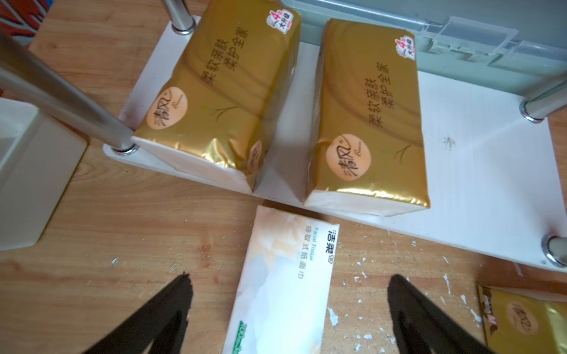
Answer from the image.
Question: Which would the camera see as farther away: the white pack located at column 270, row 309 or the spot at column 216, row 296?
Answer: spot at column 216, row 296

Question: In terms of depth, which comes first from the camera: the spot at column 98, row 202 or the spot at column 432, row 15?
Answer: spot at column 432, row 15

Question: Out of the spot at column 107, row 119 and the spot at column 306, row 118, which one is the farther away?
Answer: spot at column 306, row 118

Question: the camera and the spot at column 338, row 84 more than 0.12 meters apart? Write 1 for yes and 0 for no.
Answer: 1

